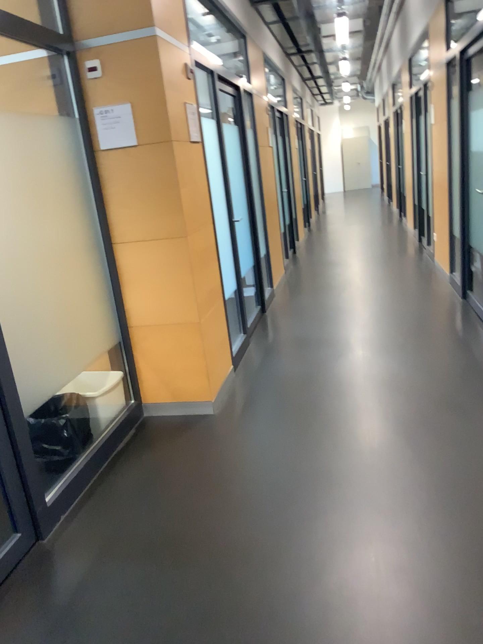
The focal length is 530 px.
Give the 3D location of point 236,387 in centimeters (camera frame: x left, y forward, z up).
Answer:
(4, 356, -45)

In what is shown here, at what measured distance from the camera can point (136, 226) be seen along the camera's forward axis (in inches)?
116

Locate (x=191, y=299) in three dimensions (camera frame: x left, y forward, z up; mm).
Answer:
(294, 3066, 119)

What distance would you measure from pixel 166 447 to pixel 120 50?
6.81ft

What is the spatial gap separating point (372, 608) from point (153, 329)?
1909 millimetres

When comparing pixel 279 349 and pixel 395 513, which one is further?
pixel 279 349

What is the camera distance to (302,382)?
139 inches

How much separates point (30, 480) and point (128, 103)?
6.24ft

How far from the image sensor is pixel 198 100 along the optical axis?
3498 mm

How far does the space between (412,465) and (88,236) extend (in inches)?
82.6

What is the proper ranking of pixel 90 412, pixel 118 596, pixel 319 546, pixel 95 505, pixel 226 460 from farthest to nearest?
pixel 90 412 > pixel 226 460 > pixel 95 505 > pixel 319 546 > pixel 118 596

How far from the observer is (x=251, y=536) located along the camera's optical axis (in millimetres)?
2127

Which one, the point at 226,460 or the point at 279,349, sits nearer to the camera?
the point at 226,460

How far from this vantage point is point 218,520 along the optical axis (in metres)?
2.24

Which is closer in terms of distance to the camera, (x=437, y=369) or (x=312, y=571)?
(x=312, y=571)

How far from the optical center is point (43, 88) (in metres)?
2.85

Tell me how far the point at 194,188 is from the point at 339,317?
7.26 feet

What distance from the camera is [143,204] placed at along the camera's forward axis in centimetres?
291

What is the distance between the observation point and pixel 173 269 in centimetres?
298

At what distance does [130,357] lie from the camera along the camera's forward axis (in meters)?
3.25

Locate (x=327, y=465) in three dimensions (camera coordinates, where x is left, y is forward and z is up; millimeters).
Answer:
(-403, 2549, -693)

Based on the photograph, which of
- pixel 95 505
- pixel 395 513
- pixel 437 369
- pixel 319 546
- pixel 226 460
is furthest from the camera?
pixel 437 369

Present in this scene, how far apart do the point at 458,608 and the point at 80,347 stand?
200 centimetres
